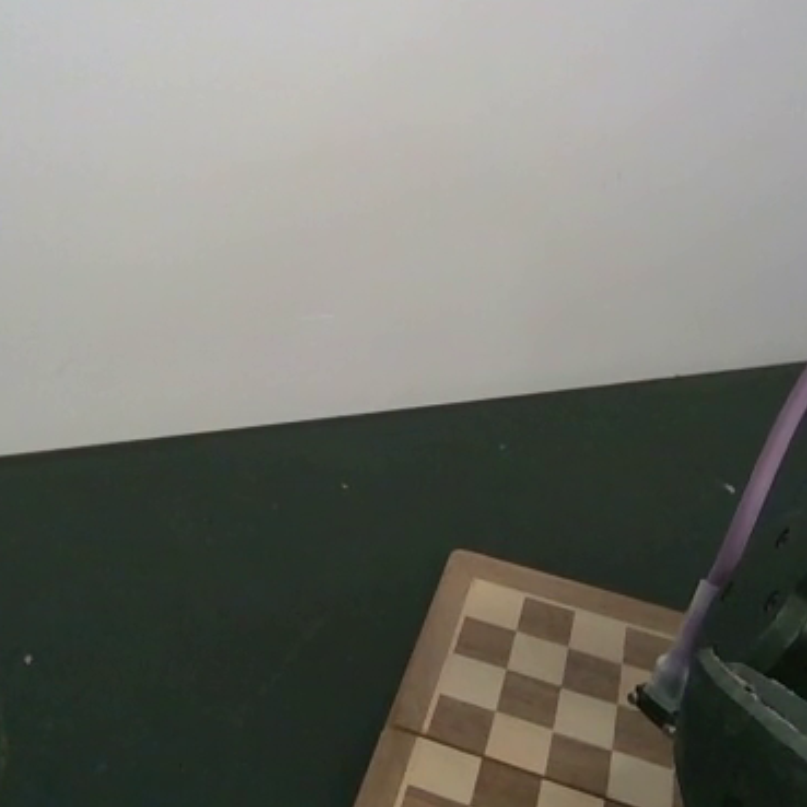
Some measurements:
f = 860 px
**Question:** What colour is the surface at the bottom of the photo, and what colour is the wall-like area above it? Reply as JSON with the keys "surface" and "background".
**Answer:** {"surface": "dark green", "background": "light grey"}

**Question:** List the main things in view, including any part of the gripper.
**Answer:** Checkered wooden board, purple tube, dark gripper part

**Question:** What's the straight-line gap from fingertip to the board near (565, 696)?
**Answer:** Around 400 millimeters

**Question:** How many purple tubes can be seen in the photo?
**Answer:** There is one purple tube.

